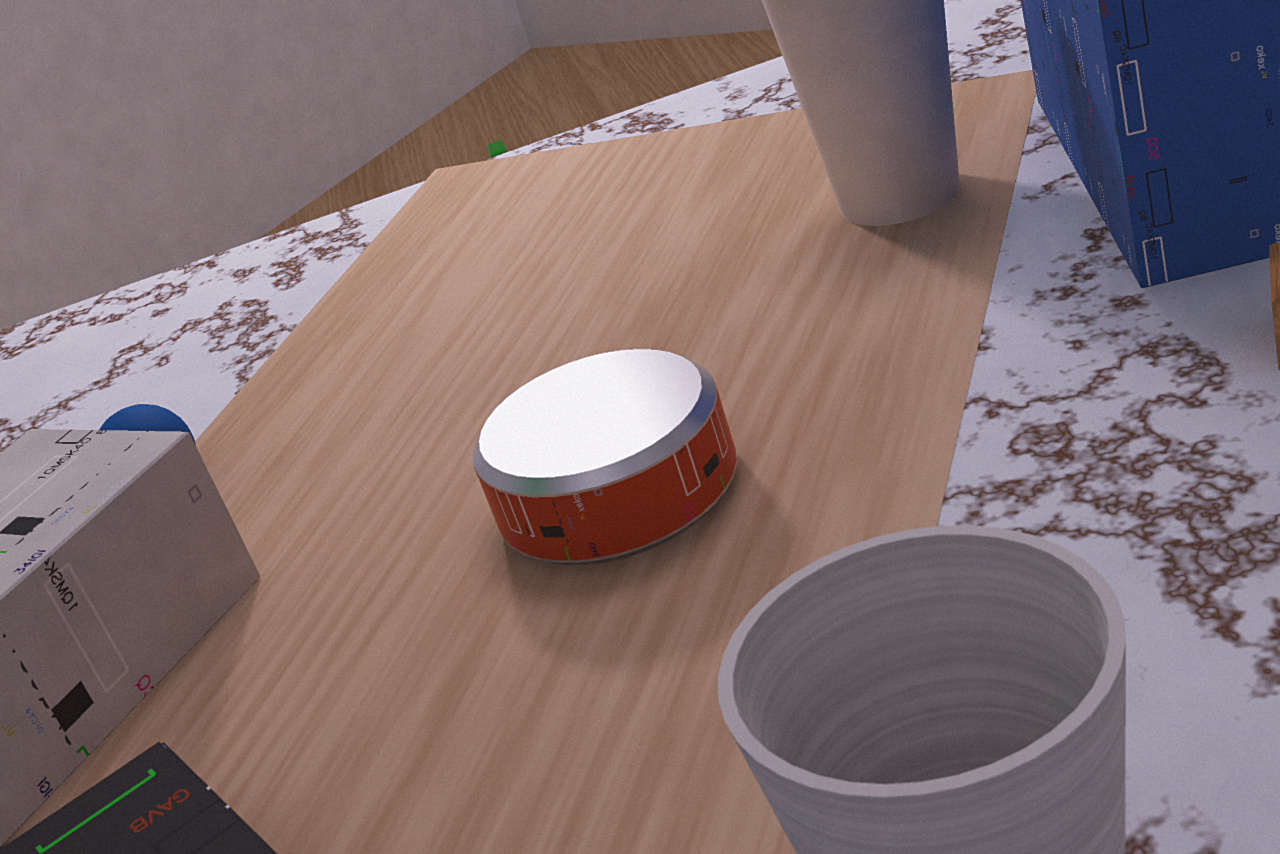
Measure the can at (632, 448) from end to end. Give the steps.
Real size ≈ 8.2 cm
Edge pixels: (486, 497), (725, 418)
Size in pixels = √((725 - 486)² + (497 - 418)²) = 252 px
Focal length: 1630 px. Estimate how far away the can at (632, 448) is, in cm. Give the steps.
Distance = focal length × real size / size in pixels = 1630 × 8.2 / 252 = 53.0 cm
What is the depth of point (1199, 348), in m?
0.534
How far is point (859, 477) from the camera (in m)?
0.526
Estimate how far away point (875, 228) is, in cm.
68.0
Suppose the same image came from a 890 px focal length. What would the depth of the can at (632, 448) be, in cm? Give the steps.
Distance = focal length × real size / size in pixels = 890 × 8.2 / 252 = 29.0 cm
